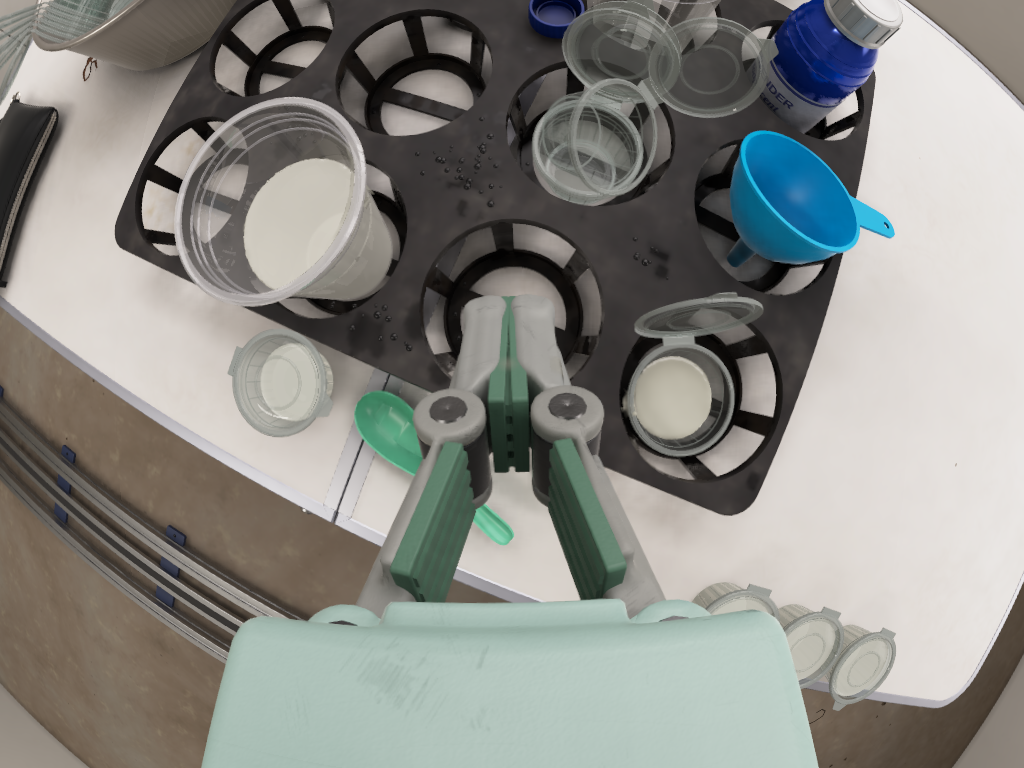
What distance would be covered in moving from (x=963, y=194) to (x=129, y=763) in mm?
2411

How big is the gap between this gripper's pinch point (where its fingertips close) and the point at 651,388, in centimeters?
15.1

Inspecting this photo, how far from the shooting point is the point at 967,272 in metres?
0.28

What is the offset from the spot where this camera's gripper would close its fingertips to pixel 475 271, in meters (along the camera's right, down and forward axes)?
(-0.020, -0.058, 0.147)

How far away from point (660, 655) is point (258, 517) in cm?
115.4

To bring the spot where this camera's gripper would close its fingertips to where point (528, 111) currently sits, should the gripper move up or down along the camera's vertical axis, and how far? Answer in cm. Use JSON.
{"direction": "up", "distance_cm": 16.3}

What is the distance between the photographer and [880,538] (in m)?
0.28

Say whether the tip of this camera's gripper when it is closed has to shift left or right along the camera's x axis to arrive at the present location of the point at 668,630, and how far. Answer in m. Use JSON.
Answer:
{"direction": "right", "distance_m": 0.019}

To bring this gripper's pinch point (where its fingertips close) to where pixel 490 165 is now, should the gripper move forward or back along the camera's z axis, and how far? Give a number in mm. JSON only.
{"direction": "forward", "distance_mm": 101}

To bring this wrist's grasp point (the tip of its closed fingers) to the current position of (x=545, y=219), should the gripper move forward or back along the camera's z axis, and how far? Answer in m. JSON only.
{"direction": "forward", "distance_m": 0.101}

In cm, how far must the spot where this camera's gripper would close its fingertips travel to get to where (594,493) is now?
5.9

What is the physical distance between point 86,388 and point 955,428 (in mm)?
1646

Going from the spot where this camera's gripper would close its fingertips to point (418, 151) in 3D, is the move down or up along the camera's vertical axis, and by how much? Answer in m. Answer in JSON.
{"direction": "up", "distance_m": 0.113}

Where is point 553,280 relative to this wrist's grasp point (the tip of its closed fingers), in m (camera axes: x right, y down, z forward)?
(0.024, -0.052, 0.146)

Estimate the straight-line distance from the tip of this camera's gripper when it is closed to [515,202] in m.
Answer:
0.13

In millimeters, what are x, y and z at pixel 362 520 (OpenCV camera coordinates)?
(-91, 83, 292)

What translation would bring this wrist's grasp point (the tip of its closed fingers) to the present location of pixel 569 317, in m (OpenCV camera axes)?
(0.033, -0.031, 0.147)

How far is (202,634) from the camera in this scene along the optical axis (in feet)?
3.24

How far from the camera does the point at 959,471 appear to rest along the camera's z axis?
282 mm

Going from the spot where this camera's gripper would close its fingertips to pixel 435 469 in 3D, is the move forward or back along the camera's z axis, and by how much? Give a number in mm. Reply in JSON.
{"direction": "back", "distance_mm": 45}
